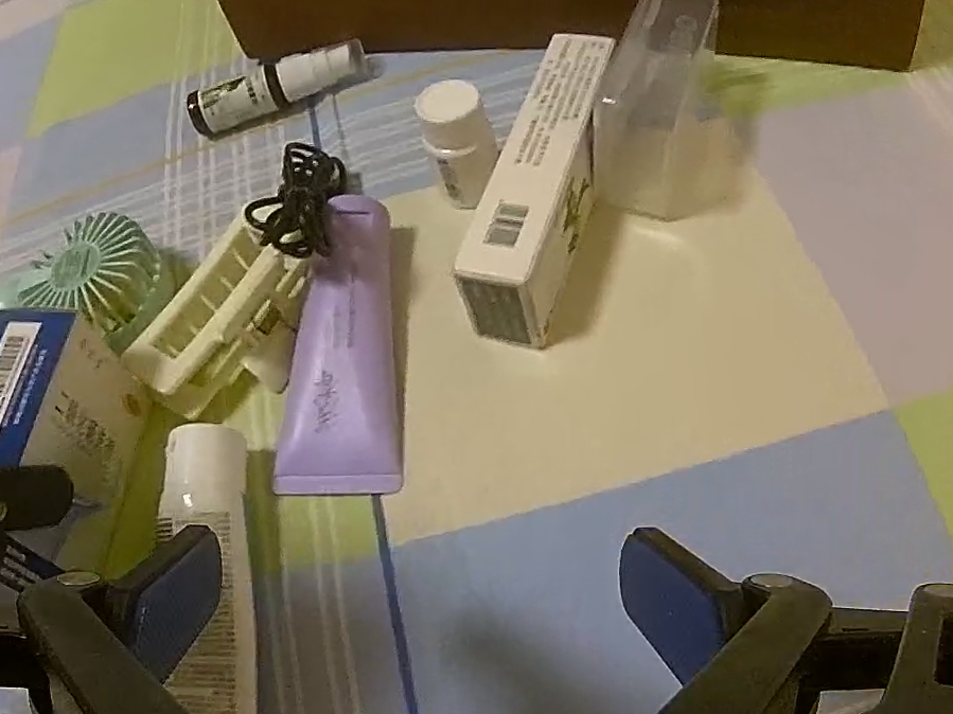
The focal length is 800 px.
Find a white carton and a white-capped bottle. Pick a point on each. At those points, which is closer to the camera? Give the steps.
White carton: pixel (536, 202), depth ≈ 25.5 cm
White-capped bottle: pixel (460, 141), depth ≈ 28.2 cm
Depths: 25.5 < 28.2
Closer: white carton
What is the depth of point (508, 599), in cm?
22.9
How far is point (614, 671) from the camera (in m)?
0.21
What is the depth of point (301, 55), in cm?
36.9
